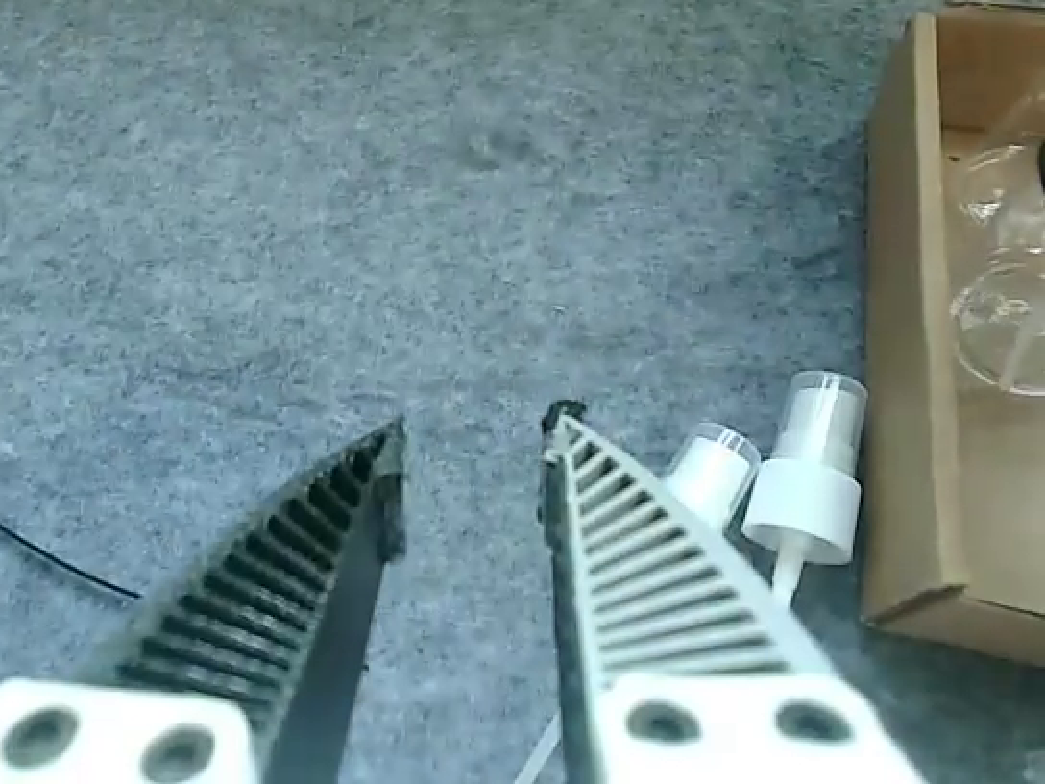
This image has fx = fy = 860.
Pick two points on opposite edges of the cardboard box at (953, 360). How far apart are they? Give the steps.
Real size: about 15.6 cm
Edges: (953, 6), (953, 642)
Size in the image = 642 - 6 = 636 px
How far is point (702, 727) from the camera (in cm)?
7.3
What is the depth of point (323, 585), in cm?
10.2
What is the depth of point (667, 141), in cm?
26.2
